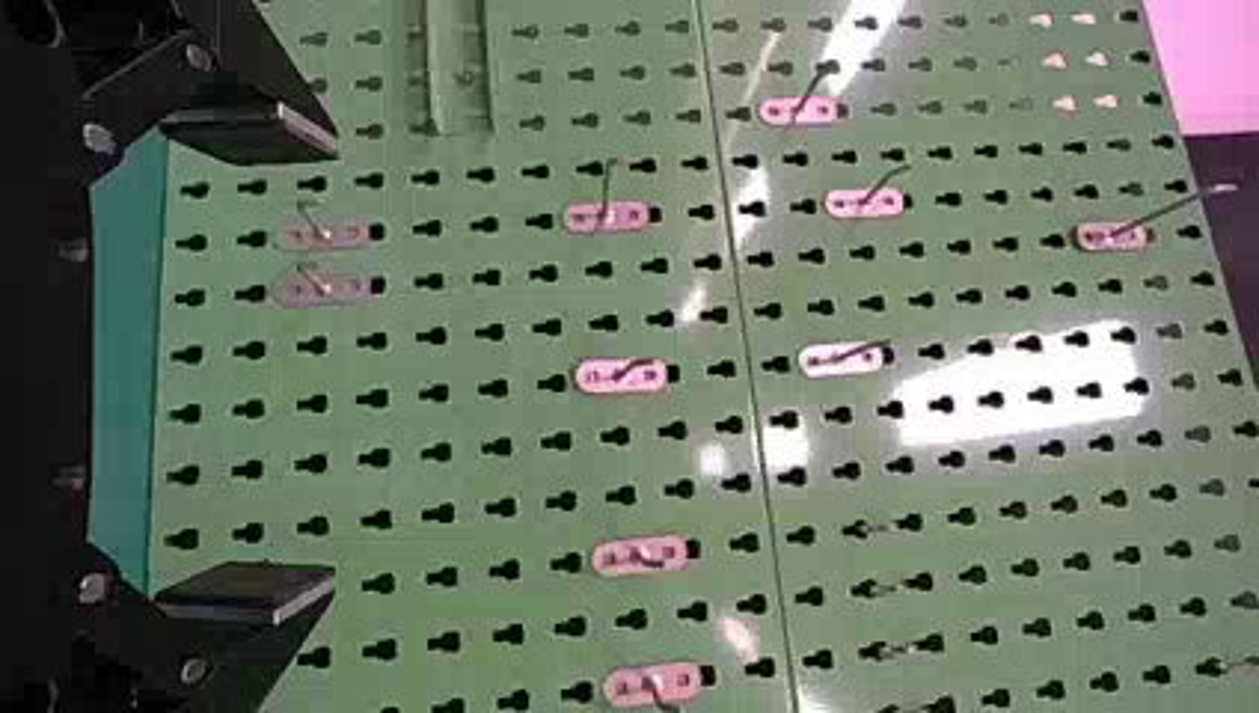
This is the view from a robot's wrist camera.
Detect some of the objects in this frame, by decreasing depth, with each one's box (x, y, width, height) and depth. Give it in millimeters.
pink pegboard hook: [760, 95, 83, 33], 660 mm
pink pegboard hook: [1075, 223, 80, 30], 656 mm
pink pegboard hook: [825, 187, 81, 33], 636 mm
pink pegboard hook: [567, 202, 83, 33], 612 mm
pink pegboard hook: [799, 342, 89, 35], 610 mm
pink pegboard hook: [276, 208, 95, 45], 588 mm
pink pegboard hook: [573, 359, 95, 36], 578 mm
pink pegboard hook: [273, 264, 101, 45], 578 mm
pink pegboard hook: [591, 535, 98, 41], 554 mm

